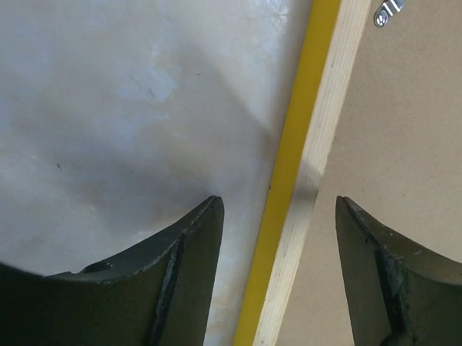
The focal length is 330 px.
- how far till the fingertips are even with the metal clip at (x=391, y=8)
- 7.2 centimetres from the fingertips.
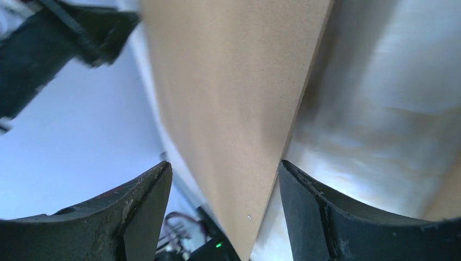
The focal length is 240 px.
- how far till the fingertips are even with the brown backing board at (x=232, y=47)
- 9.0 centimetres from the fingertips.
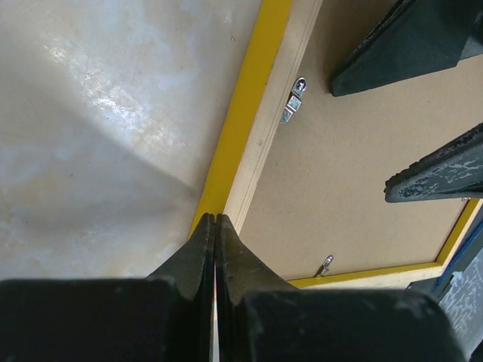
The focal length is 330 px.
- how far till the fingertips are even with the small metal clip at (x=322, y=271)
- 2.0 centimetres from the fingertips.
